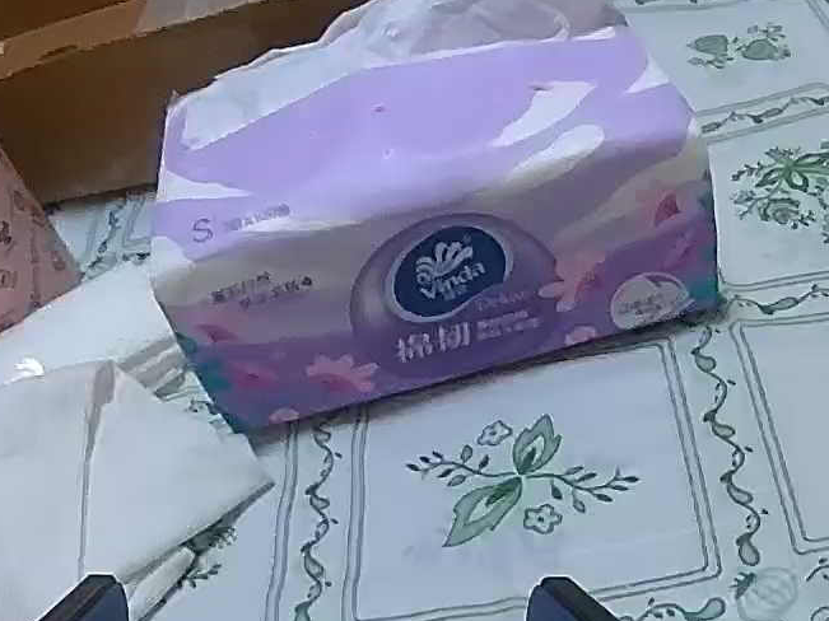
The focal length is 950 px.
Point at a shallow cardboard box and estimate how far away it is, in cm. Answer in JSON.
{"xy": [36, 24], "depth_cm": 55.5}
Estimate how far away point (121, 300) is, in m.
0.294
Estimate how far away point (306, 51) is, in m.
0.264
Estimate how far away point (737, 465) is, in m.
0.201
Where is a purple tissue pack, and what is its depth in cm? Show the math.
Position in the image: (453, 214)
Opposite edges: (153, 277), (706, 172)
Size in the image = √((706 − 153)² + (277 − 172)²) = 563 px
Real size ≈ 13.2 cm
Depth = focal length × real size ÷ size in the image = 950 × 13.2 ÷ 563 = 22.3 cm
